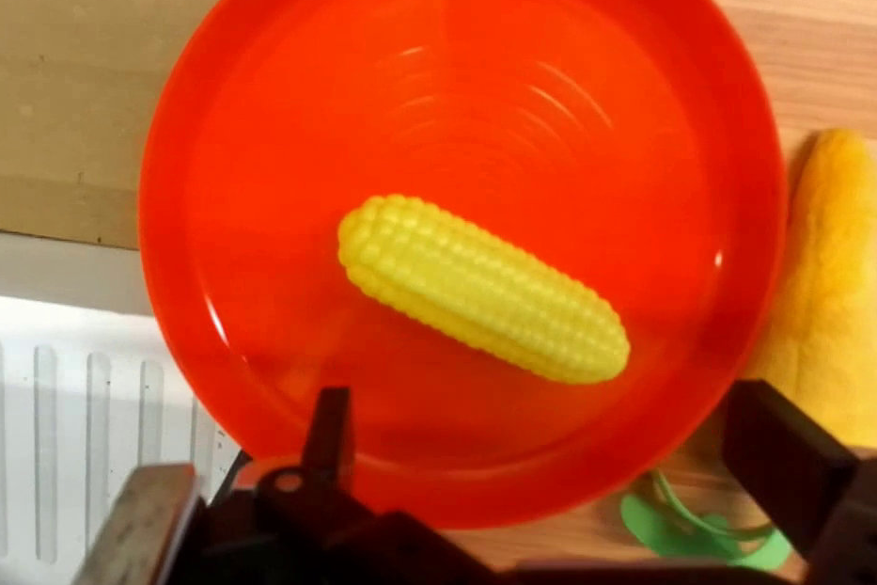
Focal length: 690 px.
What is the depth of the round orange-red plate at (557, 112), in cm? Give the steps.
Real size ≈ 18.7 cm
Opposite edges: (143, 260), (778, 260)
Size in the image = 778 - 143 = 635 px
Depth = focal length * real size / size in the image = 690 * 18.7 / 635 = 20.3 cm
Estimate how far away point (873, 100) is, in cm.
20.7
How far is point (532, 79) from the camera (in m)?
0.206
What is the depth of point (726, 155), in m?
0.201
